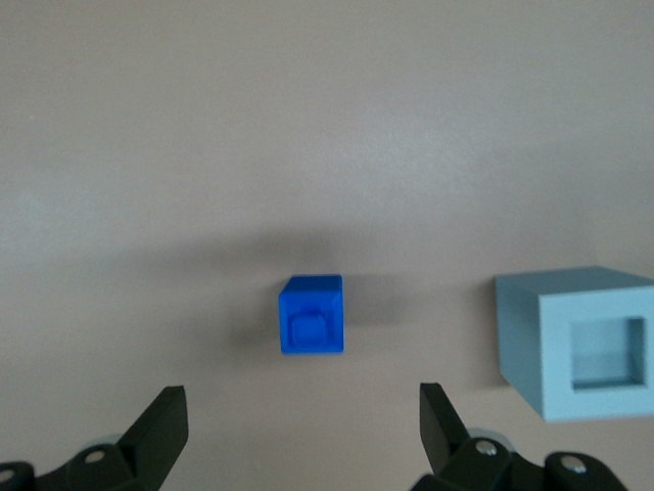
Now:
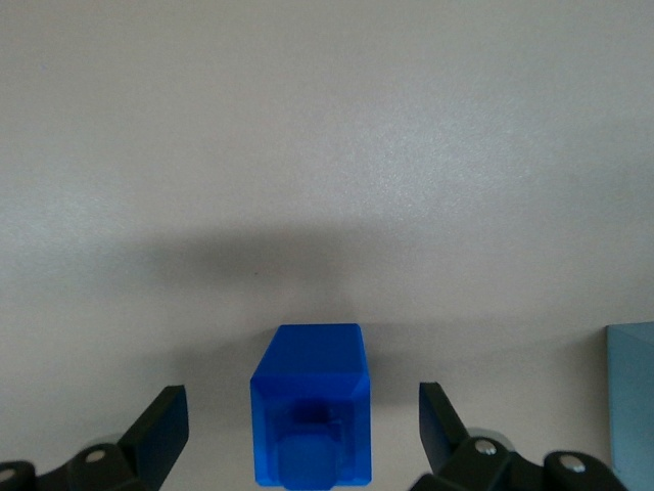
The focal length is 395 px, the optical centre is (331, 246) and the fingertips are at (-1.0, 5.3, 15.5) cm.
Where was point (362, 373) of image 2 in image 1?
[338, 292]
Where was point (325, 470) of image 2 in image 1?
[315, 336]
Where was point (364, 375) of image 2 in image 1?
[339, 293]
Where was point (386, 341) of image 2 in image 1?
[357, 285]
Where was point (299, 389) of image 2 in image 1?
[303, 298]
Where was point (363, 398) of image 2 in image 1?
[338, 304]
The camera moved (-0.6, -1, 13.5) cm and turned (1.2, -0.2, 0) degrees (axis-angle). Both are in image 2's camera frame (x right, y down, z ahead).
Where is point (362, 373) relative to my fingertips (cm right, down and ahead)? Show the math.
Match in image 1: (338, 292)
Lens distortion: small
Without the rotation = (338, 292) rotated by (-1.2, 0.2, 0) degrees = (339, 300)
Parallax in y = 300 - 373 = -73 px
Pixels from centre = 300 - 246 = 54 px
Depth = (focal length * move down - pixels from centre * move ahead) / parallax = (395 * (-1) - 54 * 13.5) / (-73) = (-395 - 729) / (-73) = -1124 / (-73) = 15.4 cm
Right of the camera = (x - centre x) * depth / focal length = (362 - 331) * 15.4 / 395 = 1.2 cm
Down from the camera = (y - centre y) * depth / focal length = (373 - 246) * 15.4 / 395 = 5.0 cm
Offset = (right, down, depth) - fingertips = (1.2, 5.0, 15.4) - (-1.0, 5.3, 15.5) = (2.2, -0.3, -0.1) cm
Between the fingers? maybe
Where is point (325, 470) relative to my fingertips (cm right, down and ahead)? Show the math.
Match in image 1: (315, 336)
Lens distortion: small
Without the rotation = (315, 336) rotated by (-1.2, 0.2, 0) degrees = (316, 345)
Parallax in y = 345 - 470 = -125 px
Pixels from centre = 345 - 246 = 99 px
Depth = (focal length * move down - pixels from centre * move ahead) / parallax = (395 * (-1) - 99 * 13.5) / (-125) = (-395 - 1336.5) / (-125) = -1731.5 / (-125) = 13.9 cm
Right of the camera = (x - centre x) * depth / focal length = (325 - 331) * 13.9 / 395 = -0.2 cm
Down from the camera = (y - centre y) * depth / focal length = (470 - 246) * 13.9 / 395 = 7.9 cm
Offset = (right, down, depth) - fingertips = (-0.2, 7.9, 13.9) - (-1.0, 5.3, 15.5) = (0.8, 2.6, -1.6) cm
Between the fingers? no
